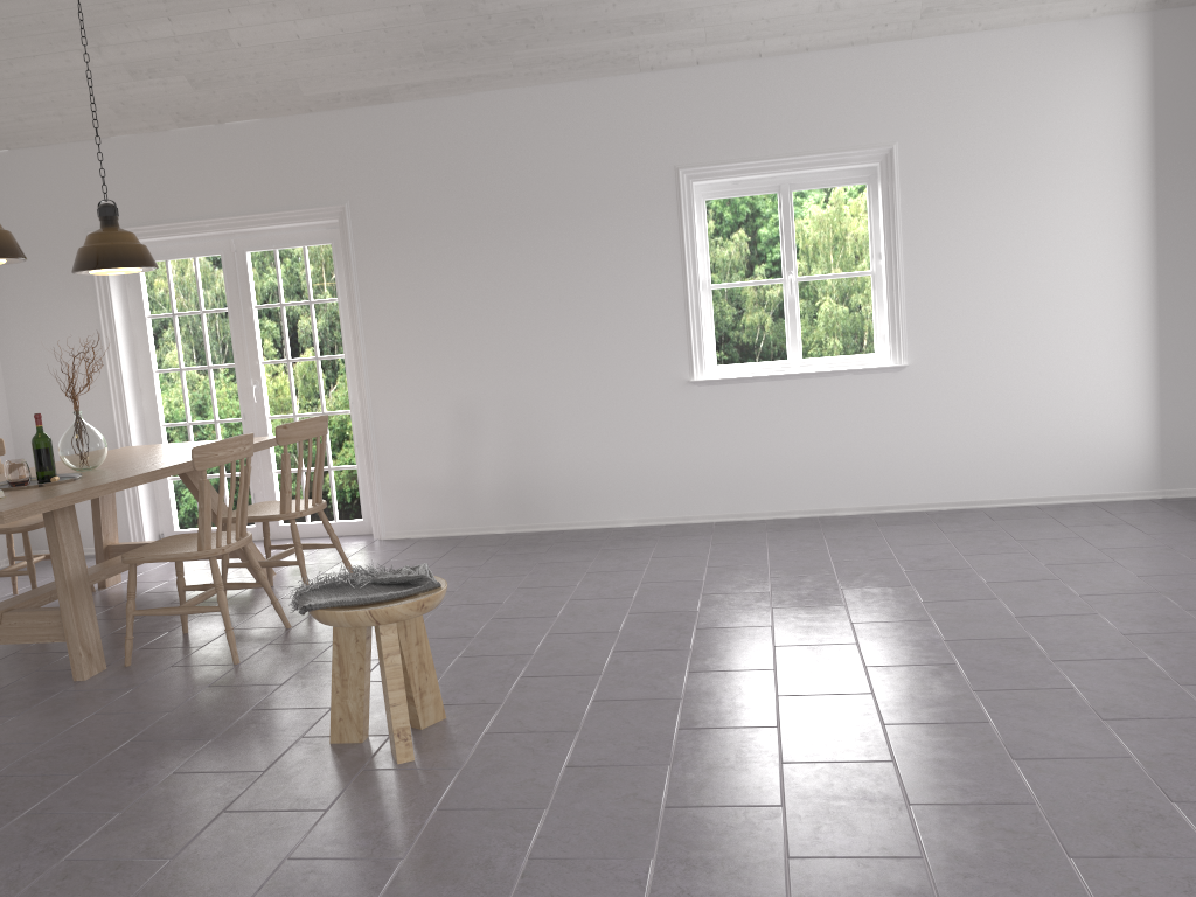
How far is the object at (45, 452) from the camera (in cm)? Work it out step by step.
Endpoints: (37, 413), (47, 483)
Physical span ≈ 31.5 cm
Span in pixels = √((47 - 37)² + (483 - 413)²) = 71 px
Focal length ≈ 1040 px
Depth = focal length × physical span / span in pixels = 1040 × 31.5 / 71 = 461.4 cm
